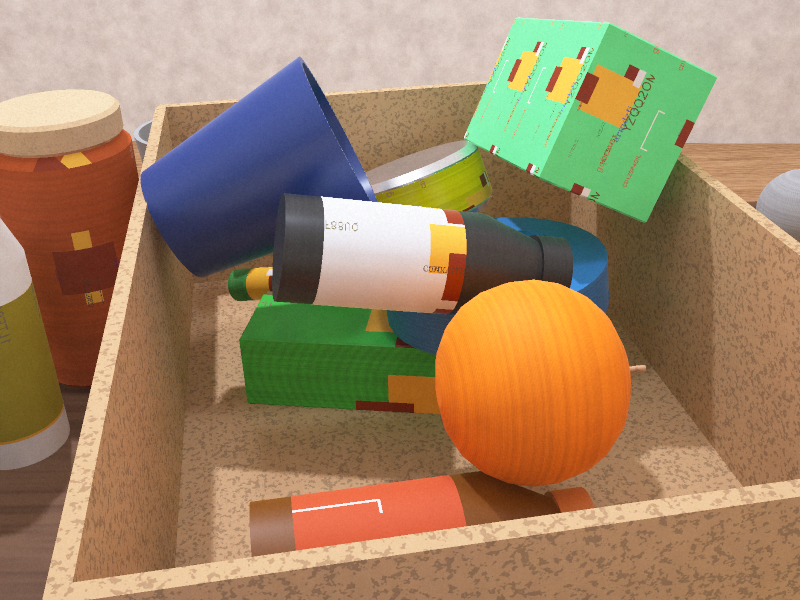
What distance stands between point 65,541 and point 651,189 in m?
0.297

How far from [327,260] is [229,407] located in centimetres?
14.8

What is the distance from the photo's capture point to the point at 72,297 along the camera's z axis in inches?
17.53

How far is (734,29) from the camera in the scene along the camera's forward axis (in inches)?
108.57

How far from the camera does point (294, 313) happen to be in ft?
1.506

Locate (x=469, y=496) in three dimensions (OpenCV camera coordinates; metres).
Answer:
(0.025, 0.071, 0.319)

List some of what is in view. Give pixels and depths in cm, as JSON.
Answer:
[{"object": "bottle", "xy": [402, 255], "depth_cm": 34.8}, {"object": "jar", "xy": [68, 212], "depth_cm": 42.4}]

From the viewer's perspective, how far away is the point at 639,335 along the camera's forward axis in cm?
49.2

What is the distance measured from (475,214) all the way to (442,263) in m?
0.031

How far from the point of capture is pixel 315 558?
20.6 cm

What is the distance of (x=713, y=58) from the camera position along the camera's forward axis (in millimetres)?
2806

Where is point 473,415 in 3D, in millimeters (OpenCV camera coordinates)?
(25, 40, 307)

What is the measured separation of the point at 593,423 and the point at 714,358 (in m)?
0.134

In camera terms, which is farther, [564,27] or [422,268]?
[564,27]

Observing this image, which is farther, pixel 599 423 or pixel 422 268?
pixel 422 268

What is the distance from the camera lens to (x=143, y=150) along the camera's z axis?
0.558 metres

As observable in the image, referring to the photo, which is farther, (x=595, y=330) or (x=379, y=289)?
(x=379, y=289)

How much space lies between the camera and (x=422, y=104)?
0.544m
